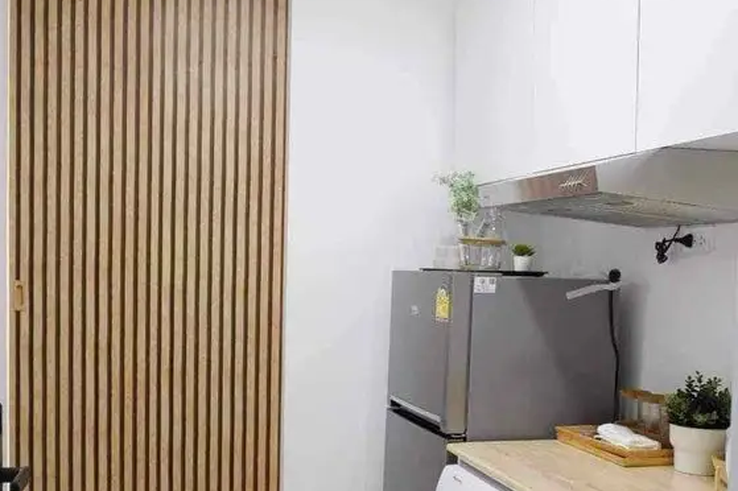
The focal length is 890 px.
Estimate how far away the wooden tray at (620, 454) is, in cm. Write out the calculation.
Edge pixels: (554, 432), (672, 463)
Actual size: about 33.4 cm
Size in the image = sqrt((672 - 554)^2 + (463 - 432)^2) = 122 px
Distance from the camera = focal length * actual size / size in the image = 890 * 33.4 / 122 = 243.7 cm
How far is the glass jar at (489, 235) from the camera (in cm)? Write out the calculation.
Edge pixels: (491, 207), (491, 271)
Actual size: about 21.2 cm
Size in the image = 271 - 207 = 64 px
Distance from the camera = focal length * actual size / size in the image = 890 * 21.2 / 64 = 294.8 cm
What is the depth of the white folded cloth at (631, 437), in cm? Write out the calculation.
Edge pixels: (596, 428), (660, 449)
Actual size: about 18.8 cm
Size in the image = sqrt((660 - 596)^2 + (449 - 428)^2) = 67 px
Distance from the camera = focal length * actual size / size in the image = 890 * 18.8 / 67 = 249.7 cm
